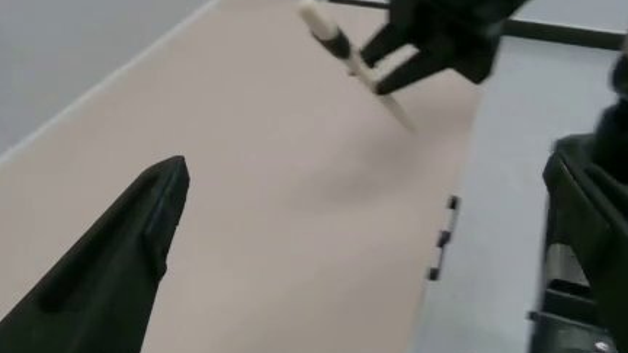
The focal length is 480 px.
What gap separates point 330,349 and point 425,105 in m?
0.448

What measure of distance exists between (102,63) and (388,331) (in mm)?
659

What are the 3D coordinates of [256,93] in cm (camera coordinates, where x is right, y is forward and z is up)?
(-9.3, 78.5, 13.4)

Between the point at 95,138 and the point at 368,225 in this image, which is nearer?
the point at 368,225

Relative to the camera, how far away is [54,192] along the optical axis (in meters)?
0.617

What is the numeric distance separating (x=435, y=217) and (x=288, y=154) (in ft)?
0.724

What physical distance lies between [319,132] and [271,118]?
82 mm

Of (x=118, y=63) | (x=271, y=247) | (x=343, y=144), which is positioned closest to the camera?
(x=271, y=247)

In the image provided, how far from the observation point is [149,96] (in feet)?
2.587

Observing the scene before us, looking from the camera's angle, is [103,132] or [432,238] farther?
[103,132]

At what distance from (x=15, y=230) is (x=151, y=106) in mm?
278

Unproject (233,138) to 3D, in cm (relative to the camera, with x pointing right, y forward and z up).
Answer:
(-11.5, 69.1, 5.3)

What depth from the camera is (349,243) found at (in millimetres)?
535

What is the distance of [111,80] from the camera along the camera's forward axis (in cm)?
83.0

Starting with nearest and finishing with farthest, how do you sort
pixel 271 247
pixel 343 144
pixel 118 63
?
pixel 271 247
pixel 343 144
pixel 118 63

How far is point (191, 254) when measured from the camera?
1.735ft

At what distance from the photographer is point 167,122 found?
2.389ft

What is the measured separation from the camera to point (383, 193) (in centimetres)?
59.4

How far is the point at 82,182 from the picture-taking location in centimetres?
63.0

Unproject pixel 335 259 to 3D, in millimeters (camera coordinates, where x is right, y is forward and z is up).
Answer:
(23, 517, -92)

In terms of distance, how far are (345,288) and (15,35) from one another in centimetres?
56.1

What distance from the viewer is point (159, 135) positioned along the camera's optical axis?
27.67 inches
